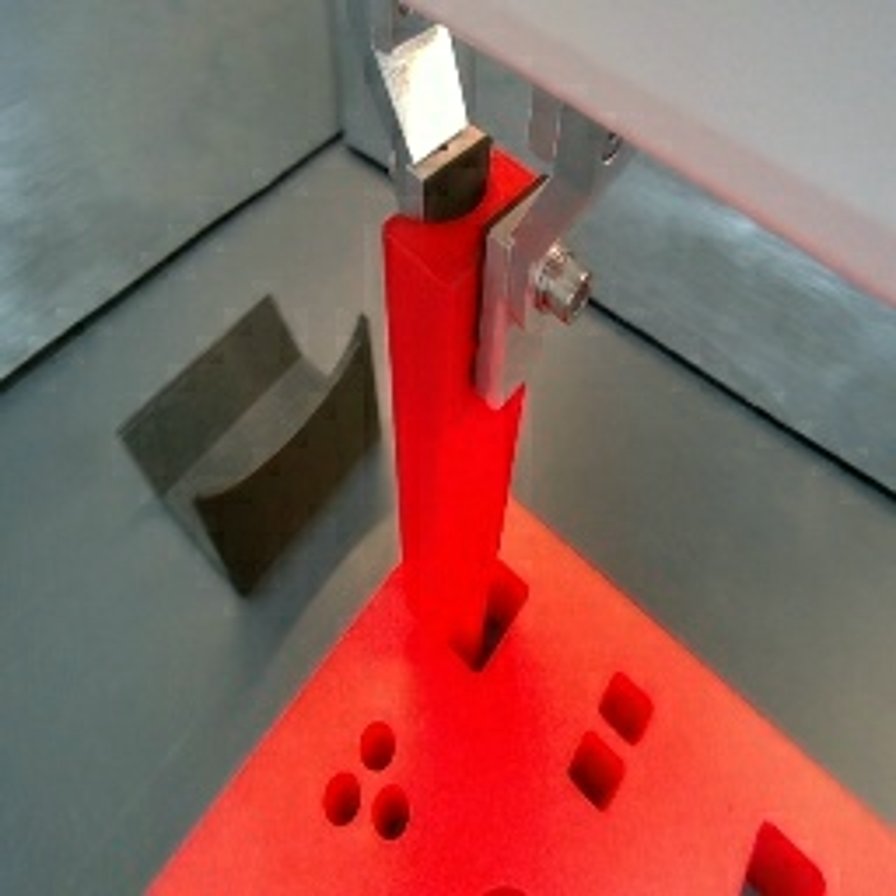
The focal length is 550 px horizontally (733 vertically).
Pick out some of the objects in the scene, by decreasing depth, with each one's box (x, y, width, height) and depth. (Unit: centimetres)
dark gray curved block: [122, 298, 256, 297], 35.7 cm
red board with holes: [154, 158, 742, 738], 22.9 cm

